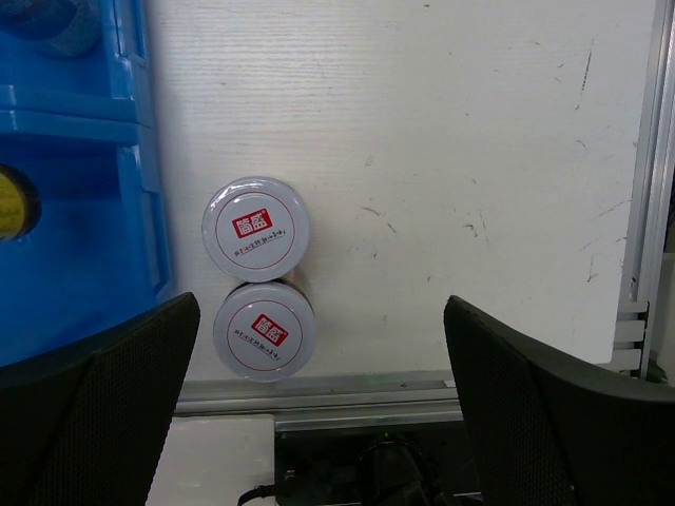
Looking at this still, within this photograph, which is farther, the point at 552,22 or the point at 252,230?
the point at 552,22

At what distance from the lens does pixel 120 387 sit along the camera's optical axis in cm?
9.7

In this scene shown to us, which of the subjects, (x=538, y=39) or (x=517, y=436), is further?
(x=538, y=39)

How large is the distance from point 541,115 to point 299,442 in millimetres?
344

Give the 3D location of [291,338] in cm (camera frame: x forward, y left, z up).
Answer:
(24.8, 2.8, -4.8)

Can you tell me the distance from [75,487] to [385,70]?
0.32m

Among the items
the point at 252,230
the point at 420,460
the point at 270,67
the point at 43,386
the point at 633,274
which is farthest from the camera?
the point at 633,274

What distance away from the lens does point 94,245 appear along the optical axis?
31.5 centimetres

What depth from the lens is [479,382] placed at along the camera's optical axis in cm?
11.3

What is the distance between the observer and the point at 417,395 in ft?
1.24

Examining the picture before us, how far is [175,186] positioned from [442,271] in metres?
0.23

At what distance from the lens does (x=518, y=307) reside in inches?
14.31

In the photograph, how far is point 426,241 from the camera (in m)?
0.34

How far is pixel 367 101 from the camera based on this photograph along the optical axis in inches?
12.58

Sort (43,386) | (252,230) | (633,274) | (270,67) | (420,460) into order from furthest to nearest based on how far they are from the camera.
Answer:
(633,274) → (420,460) → (270,67) → (252,230) → (43,386)

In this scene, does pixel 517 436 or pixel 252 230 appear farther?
pixel 252 230

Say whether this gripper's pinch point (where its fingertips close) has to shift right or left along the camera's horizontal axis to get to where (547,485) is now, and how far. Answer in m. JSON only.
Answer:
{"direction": "right", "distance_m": 0.046}

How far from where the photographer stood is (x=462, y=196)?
0.34 m

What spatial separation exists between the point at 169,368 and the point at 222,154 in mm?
225

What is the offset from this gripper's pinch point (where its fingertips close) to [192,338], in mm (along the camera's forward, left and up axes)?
(-5, 45, -11)

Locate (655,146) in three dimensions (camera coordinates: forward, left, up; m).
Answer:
(0.353, -0.275, 0.098)

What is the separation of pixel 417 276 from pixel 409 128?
0.12 meters

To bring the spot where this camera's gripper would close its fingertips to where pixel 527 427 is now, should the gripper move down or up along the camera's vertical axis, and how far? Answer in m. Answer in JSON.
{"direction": "down", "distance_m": 0.018}

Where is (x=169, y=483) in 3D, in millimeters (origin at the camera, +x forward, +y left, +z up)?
(350, 144, -192)

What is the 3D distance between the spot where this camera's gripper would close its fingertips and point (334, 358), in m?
0.22

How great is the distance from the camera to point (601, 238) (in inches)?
14.16

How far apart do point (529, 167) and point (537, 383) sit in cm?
30.5
